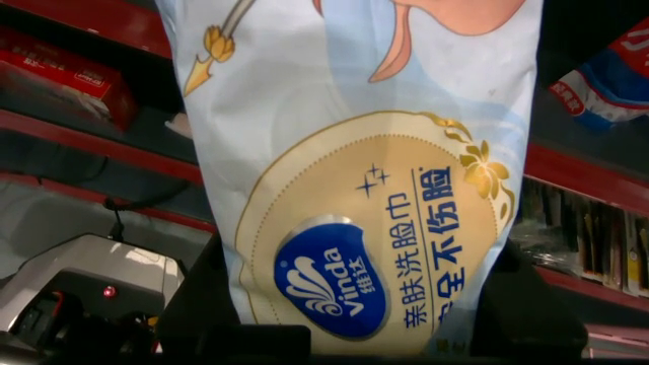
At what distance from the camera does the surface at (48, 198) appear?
Approximately 103.3 centimetres
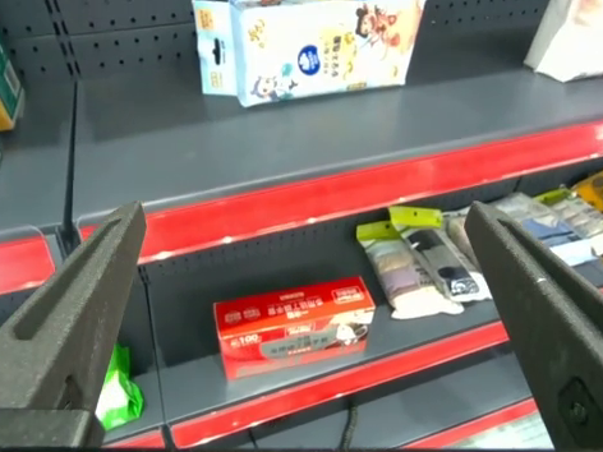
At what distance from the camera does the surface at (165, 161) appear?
Approximately 39.0 centimetres
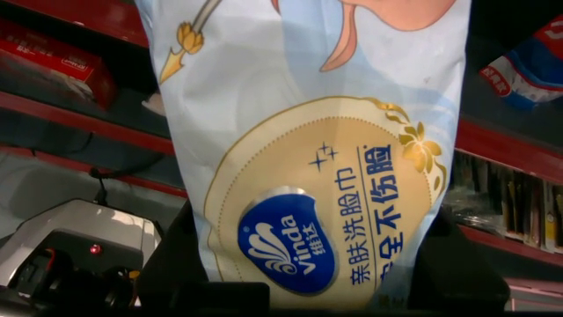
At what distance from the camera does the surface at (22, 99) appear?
Approximately 64.2 centimetres
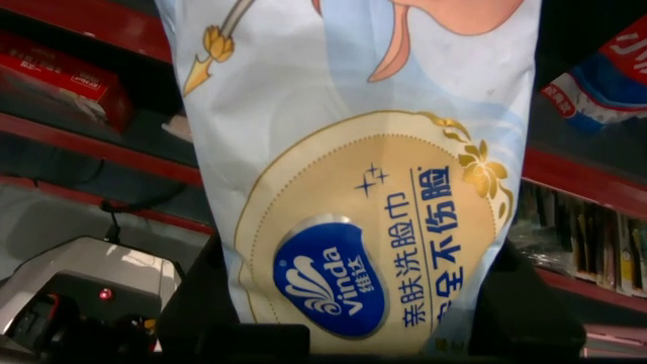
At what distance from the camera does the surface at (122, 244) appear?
Approximately 105.0 centimetres
